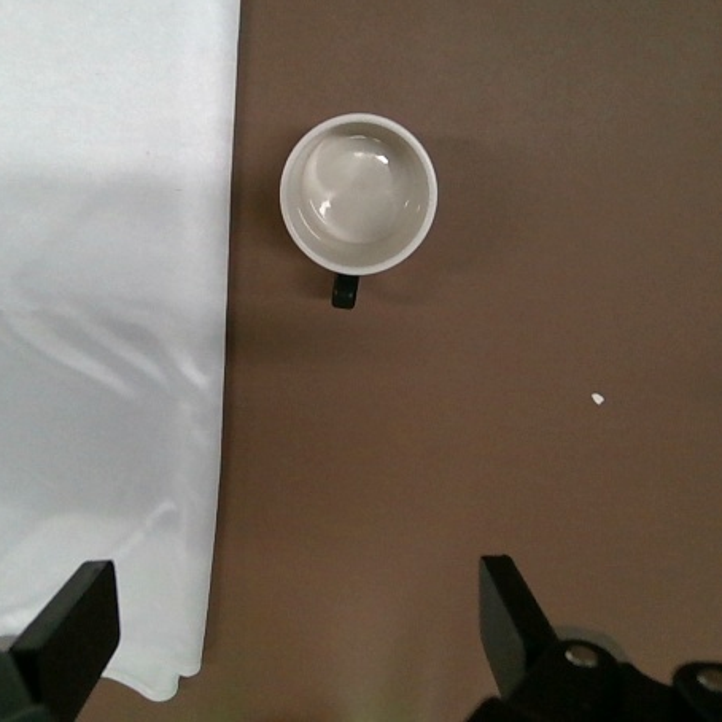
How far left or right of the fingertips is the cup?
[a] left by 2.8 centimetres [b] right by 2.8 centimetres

b

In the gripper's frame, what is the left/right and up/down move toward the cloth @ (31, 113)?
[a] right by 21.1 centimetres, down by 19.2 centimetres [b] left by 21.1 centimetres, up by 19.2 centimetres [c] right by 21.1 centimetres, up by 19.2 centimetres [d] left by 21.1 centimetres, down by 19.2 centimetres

b

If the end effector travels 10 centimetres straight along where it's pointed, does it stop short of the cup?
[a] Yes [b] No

a

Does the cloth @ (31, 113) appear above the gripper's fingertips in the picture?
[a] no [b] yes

b

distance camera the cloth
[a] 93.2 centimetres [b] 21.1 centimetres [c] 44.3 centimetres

c

